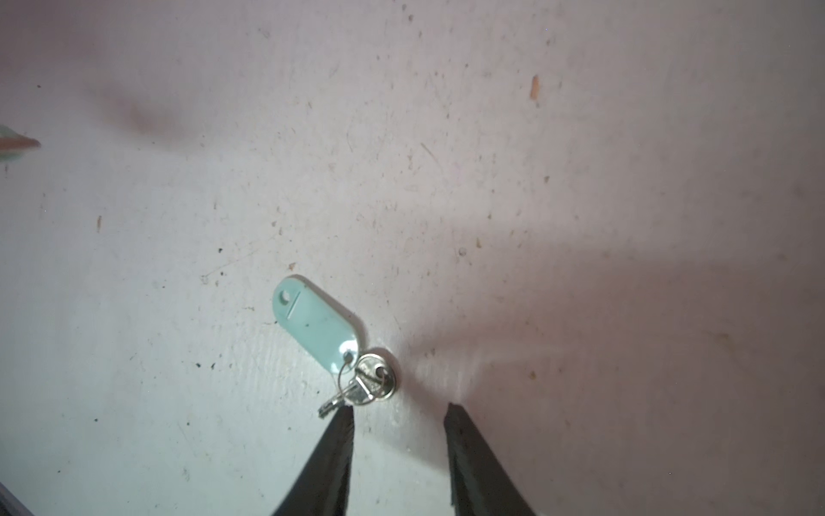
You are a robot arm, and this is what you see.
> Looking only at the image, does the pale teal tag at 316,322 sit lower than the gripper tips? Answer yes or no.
No.
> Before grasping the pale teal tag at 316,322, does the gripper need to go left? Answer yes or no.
Yes.
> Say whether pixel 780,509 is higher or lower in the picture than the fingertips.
Lower.
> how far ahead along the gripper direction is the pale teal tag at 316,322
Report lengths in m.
~0.037 meters.
